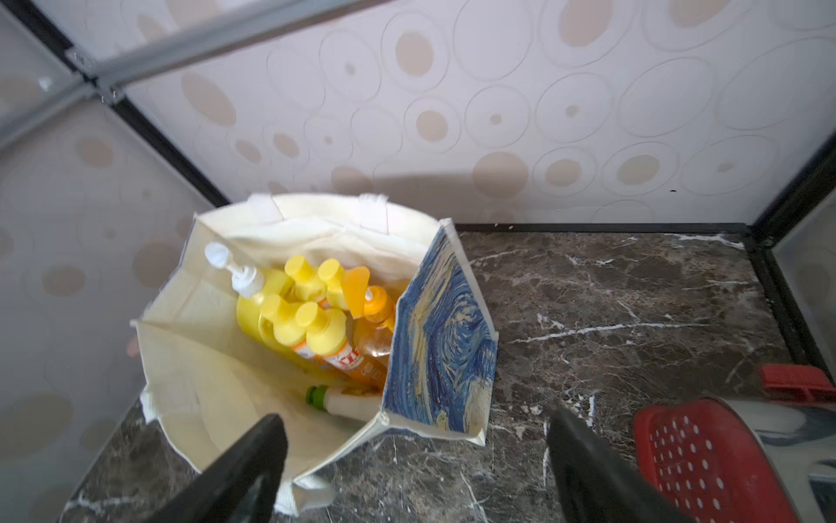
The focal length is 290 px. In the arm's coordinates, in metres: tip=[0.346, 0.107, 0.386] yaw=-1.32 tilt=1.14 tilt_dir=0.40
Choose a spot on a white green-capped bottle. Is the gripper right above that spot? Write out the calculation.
White green-capped bottle: at (344, 400)
Where the gripper would land: (502, 483)
Error right in the picture: about -0.190 m
Error up in the picture: about 0.083 m
Picture right, in the arm's axes = (cos(yaw), sin(yaw)) = (cos(-1.32), sin(-1.32)) = (0.248, -0.969)
Picture up, in the arm's axes = (-sin(yaw), cos(yaw)) = (0.969, 0.248)
Move = error right * picture right + error up * picture up = -0.190 * (0.248, -0.969) + 0.083 * (0.969, 0.248) = (0.033, 0.205) m
New position = tip + move = (0.346, 0.107) + (0.033, 0.205) = (0.379, 0.312) m
Distance to move = sqrt(0.033^2 + 0.205^2) = 0.208 m
Lined up (within 0.02 m)? 0.208 >= 0.02, so no
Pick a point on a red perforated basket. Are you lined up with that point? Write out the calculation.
Red perforated basket: at (705, 457)
Where the gripper would land: (502, 483)
Error right in the picture: about 0.173 m
Error up in the picture: about 0.010 m
Picture right, in the arm's axes = (cos(yaw), sin(yaw)) = (cos(-1.32), sin(-1.32)) = (0.248, -0.969)
Picture up, in the arm's axes = (-sin(yaw), cos(yaw)) = (0.969, 0.248)
Move = error right * picture right + error up * picture up = 0.173 * (0.248, -0.969) + 0.010 * (0.969, 0.248) = (0.053, -0.165) m
New position = tip + move = (0.346, 0.107) + (0.053, -0.165) = (0.399, -0.058) m
Distance to move = sqrt(0.053^2 + (-0.165)^2) = 0.173 m
Lined up (within 0.02 m)? 0.173 >= 0.02, so no
